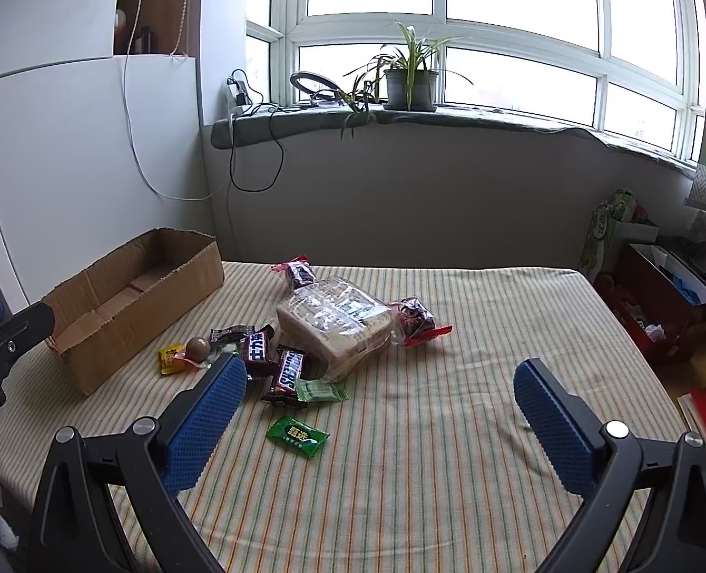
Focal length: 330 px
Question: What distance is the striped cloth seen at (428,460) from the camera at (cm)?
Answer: 21.5 centimeters

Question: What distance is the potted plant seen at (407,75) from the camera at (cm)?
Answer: 63.8 centimeters

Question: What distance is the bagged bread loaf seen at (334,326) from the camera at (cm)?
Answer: 29.5 centimeters

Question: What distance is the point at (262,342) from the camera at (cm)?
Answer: 30.4 centimeters

